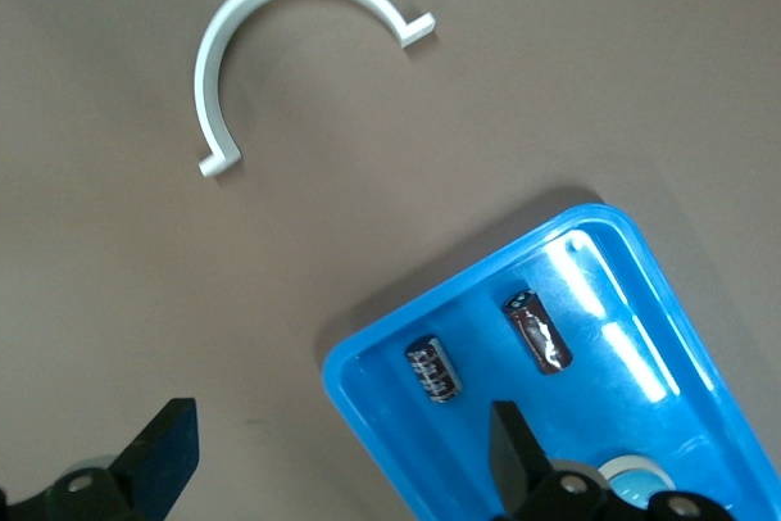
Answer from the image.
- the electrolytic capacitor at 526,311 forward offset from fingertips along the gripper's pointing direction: 8 in
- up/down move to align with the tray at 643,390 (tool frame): 3 in down
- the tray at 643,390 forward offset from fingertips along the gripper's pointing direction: 9 in
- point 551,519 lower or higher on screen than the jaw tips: lower
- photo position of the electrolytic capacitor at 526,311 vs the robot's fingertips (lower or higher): higher
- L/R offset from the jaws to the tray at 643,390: 9 in right
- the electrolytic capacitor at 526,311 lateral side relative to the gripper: right
